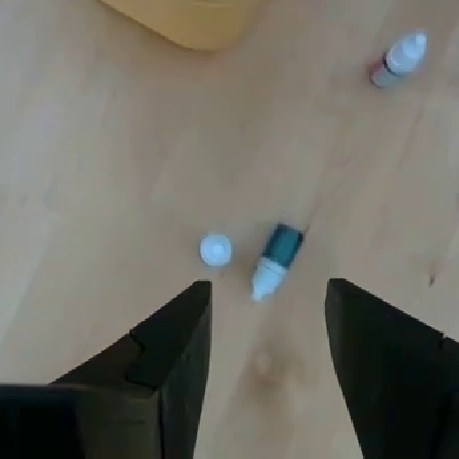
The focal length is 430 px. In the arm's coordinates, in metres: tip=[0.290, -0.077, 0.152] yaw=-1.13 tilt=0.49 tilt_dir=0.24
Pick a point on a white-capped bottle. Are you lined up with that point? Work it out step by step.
White-capped bottle: at (403, 57)
Where the gripper would land: (208, 287)
Gap right in the picture ≈ 0.111 m
Gap up in the picture ≈ 0.131 m
Picture right, in the arm's axes = (cos(yaw), sin(yaw)) = (cos(-1.13), sin(-1.13)) = (0.427, -0.904)
Picture up, in the arm's axes = (-sin(yaw), cos(yaw)) = (0.904, 0.427)
Move = gap right · picture right + gap up · picture up = 0.111 · (0.427, -0.904) + 0.131 · (0.904, 0.427) = (0.166, -0.044) m
New position = tip + move = (0.290, -0.077) + (0.166, -0.044) = (0.456, -0.121) m
Distance to move = √(0.166² + (-0.044)²) = 0.172 m
Lined up (within 0.02 m)? 0.172 ≥ 0.02, so no
